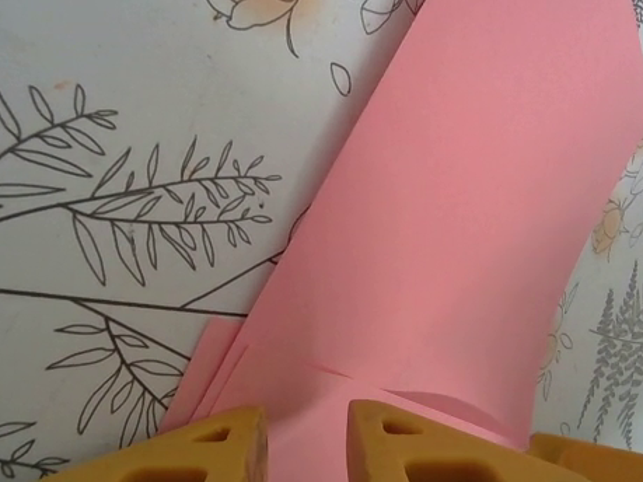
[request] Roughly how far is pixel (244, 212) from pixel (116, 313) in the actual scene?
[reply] Approx. 2.4 centimeters
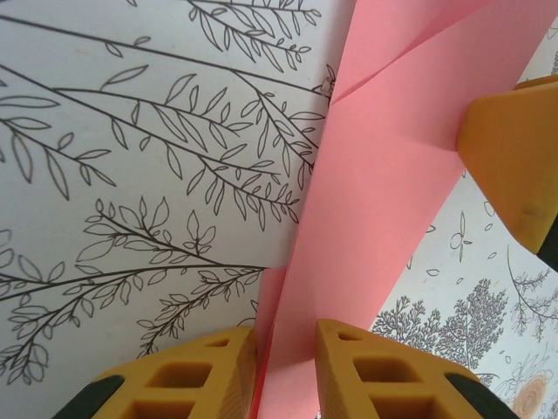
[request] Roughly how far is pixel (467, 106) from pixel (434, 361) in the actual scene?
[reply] Approx. 7.1 centimeters
